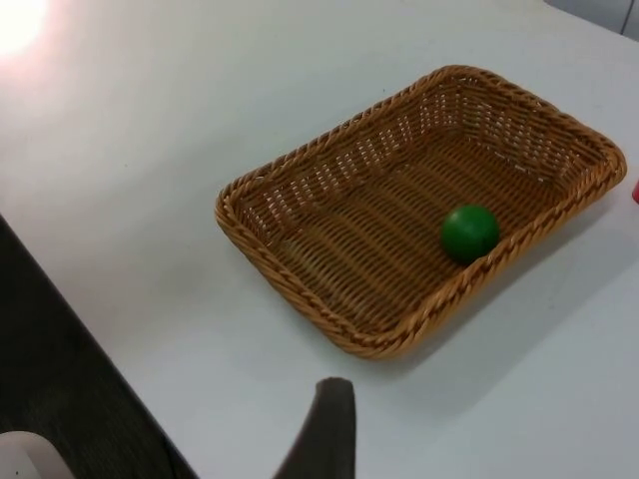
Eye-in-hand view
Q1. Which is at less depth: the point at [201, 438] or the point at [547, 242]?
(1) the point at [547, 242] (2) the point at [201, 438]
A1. (2) the point at [201, 438]

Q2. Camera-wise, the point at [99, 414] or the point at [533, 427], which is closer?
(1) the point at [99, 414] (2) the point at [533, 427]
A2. (2) the point at [533, 427]

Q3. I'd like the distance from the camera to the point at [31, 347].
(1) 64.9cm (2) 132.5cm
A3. (2) 132.5cm

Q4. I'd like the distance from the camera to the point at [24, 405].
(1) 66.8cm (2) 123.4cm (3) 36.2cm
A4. (2) 123.4cm

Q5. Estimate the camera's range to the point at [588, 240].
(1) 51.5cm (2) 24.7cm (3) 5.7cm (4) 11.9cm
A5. (1) 51.5cm

